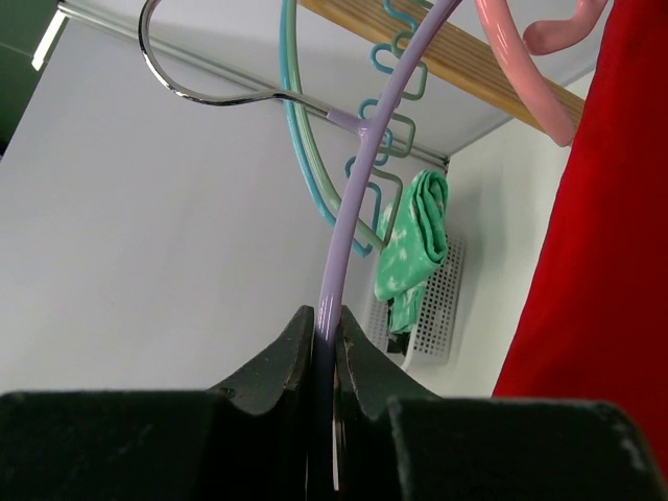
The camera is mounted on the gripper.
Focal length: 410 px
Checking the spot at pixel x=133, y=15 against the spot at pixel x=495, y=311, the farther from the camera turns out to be the spot at pixel x=133, y=15.
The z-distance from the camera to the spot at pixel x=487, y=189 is 33.1 inches.
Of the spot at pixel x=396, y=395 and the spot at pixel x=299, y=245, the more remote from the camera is the spot at pixel x=299, y=245.
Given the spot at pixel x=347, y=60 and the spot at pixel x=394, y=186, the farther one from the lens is the spot at pixel x=394, y=186.
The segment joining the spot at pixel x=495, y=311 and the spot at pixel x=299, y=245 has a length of 18.2 inches.
